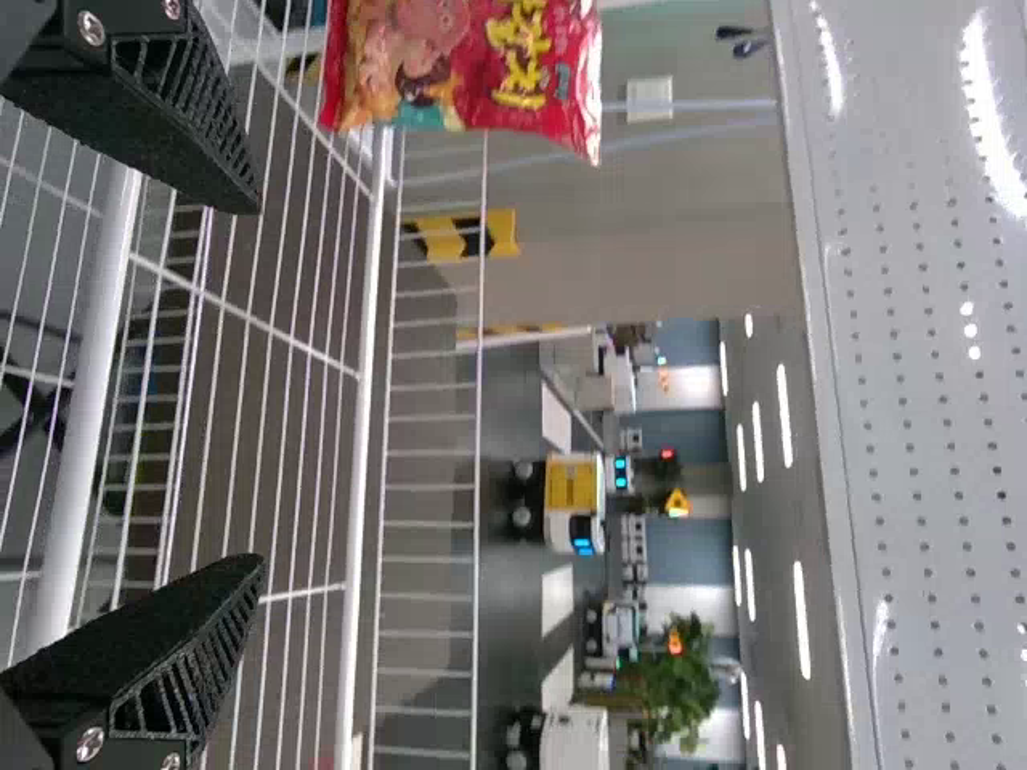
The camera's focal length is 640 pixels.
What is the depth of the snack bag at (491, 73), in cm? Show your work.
True size ≈ 22.2 cm
Opposite edges: (324, 59), (599, 82)
Apparent size = √((599 - 324)² + (82 - 59)²) = 276 px
Depth = focal length · true size / apparent size = 640 · 22.2 / 276 = 51.5 cm
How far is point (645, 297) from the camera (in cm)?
205.1
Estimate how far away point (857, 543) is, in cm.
41.8
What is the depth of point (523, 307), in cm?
212.9
